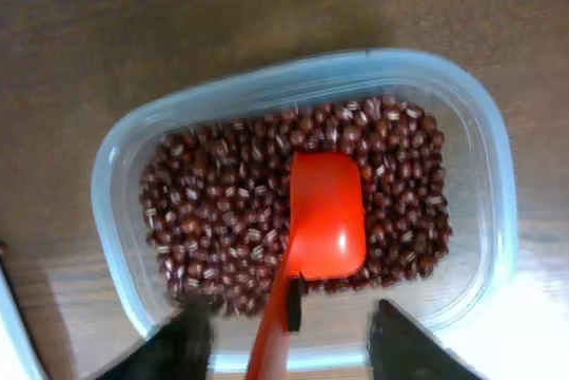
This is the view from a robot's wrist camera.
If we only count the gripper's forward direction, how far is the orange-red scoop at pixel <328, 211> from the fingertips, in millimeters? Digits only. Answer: 45
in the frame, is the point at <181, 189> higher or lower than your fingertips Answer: Higher
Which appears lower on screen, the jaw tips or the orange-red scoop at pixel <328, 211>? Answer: The jaw tips
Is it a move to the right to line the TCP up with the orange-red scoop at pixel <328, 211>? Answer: Yep
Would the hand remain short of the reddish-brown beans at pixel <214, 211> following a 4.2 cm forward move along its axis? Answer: Yep
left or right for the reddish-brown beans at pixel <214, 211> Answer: left
